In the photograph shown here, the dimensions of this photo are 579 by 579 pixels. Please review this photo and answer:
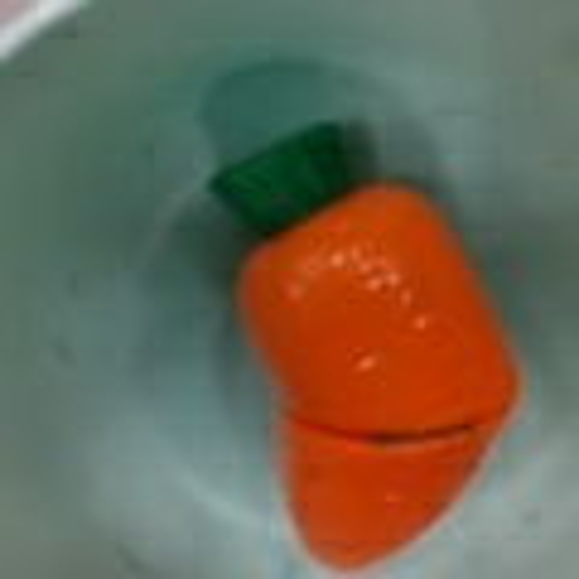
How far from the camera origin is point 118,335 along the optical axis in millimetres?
131

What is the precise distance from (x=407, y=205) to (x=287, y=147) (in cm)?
1.9

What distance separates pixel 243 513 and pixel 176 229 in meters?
0.058

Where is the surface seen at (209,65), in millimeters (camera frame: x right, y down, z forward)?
(-14, -35, 105)

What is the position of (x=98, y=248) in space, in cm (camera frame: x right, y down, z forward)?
(-3.6, -1.1, 12.3)

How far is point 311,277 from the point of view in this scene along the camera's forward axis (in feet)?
0.337

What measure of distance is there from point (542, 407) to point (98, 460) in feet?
0.273

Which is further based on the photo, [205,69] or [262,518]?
[262,518]

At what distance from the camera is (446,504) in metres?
0.115

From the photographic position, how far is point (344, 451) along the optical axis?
0.347 ft

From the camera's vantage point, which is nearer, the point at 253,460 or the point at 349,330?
the point at 349,330

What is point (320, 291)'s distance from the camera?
0.102m

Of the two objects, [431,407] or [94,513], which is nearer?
[431,407]

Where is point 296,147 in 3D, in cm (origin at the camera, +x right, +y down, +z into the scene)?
(-0.2, -2.4, 10.5)

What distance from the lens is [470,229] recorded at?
0.129 metres

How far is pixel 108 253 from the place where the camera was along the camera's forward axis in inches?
4.91

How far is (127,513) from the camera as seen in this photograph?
136 mm

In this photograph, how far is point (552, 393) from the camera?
0.457ft

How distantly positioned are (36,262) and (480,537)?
0.096m

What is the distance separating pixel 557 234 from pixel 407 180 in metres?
0.028

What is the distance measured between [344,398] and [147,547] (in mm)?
58
